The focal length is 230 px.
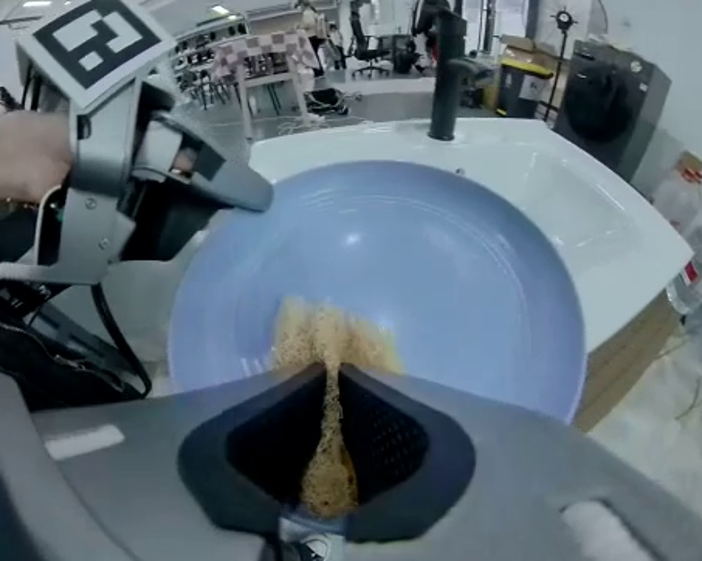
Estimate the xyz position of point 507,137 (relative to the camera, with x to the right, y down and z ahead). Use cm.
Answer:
(28.3, -24.3, 33.0)

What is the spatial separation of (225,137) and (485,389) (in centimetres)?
248.9

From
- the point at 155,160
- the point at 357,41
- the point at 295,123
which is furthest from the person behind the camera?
the point at 357,41

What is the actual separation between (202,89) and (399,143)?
5.237 metres

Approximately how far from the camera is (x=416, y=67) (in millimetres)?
3220

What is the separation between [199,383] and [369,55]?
4868mm

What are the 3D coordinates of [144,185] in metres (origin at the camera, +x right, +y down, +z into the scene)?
(-0.134, -0.059, 0.112)

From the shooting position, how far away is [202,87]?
3.070 m

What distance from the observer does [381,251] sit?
13.9 cm

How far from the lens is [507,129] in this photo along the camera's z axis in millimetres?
344

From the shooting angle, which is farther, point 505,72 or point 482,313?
point 505,72

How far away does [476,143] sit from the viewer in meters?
0.318

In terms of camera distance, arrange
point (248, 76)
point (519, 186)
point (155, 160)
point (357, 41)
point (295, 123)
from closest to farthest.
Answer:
point (155, 160) → point (519, 186) → point (248, 76) → point (295, 123) → point (357, 41)

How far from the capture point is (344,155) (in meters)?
0.297

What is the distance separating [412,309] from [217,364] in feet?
0.367

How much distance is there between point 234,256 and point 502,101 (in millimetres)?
2672

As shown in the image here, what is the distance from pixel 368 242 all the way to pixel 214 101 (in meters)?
4.808

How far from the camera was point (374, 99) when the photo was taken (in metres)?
2.025

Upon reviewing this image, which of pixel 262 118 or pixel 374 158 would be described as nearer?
pixel 374 158

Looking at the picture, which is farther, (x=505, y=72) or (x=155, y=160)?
(x=505, y=72)

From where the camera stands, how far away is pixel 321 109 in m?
1.774

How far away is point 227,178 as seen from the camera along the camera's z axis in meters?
0.133

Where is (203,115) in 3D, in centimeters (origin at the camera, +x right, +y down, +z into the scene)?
(-208.5, -231.7, 247.5)
